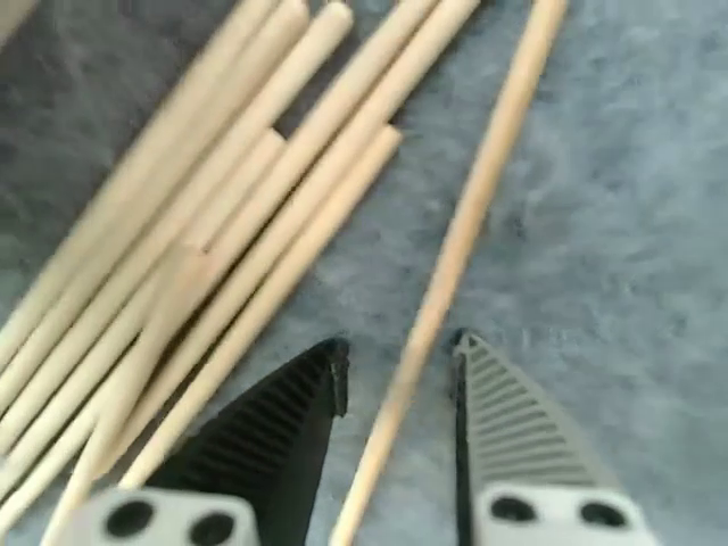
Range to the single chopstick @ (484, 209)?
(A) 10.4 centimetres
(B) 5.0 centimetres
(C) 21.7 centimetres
A
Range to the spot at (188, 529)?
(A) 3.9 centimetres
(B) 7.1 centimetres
B
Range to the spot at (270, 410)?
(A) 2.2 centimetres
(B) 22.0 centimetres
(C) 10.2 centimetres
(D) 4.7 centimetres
C
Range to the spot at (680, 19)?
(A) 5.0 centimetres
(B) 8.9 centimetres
B
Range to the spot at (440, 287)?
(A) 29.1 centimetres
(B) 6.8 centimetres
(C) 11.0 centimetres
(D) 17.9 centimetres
C
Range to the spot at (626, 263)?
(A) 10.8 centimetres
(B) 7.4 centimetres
A
